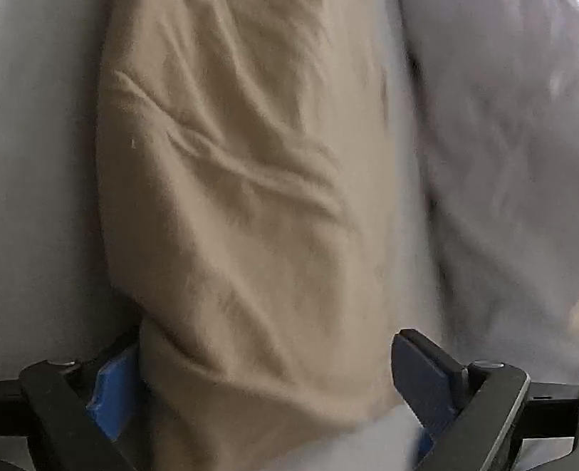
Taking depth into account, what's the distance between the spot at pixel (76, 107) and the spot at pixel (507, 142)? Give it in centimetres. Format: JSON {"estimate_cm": 63.4}
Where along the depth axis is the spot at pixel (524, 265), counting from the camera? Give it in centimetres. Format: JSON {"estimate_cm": 67.9}
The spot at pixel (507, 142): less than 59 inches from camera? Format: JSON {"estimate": true}
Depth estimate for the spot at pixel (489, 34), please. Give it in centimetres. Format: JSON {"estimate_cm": 63.3}
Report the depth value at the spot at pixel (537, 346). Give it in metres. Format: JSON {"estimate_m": 0.690}
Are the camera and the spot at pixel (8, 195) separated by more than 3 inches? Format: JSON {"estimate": true}
